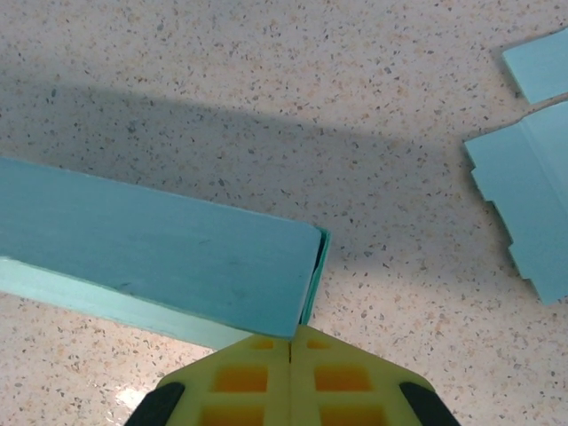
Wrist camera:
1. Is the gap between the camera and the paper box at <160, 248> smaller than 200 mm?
Yep.
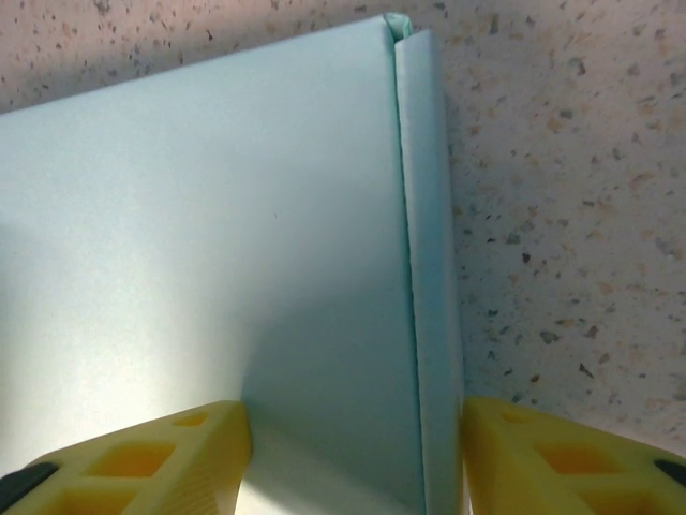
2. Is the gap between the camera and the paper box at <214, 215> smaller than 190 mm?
Yep.
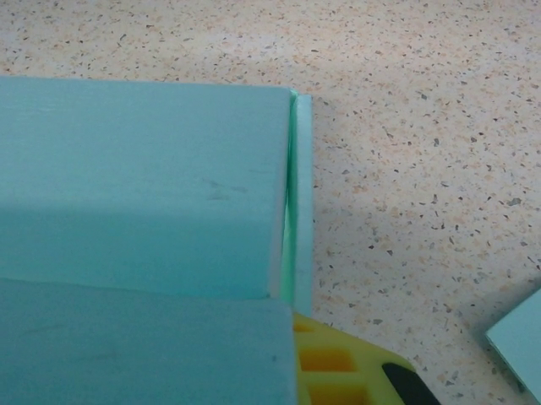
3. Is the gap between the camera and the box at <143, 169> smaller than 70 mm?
Nope.
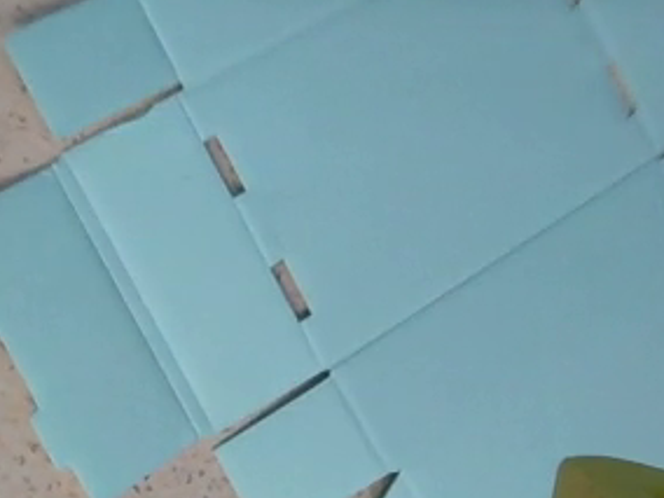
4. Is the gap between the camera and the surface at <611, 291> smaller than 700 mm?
Yep.
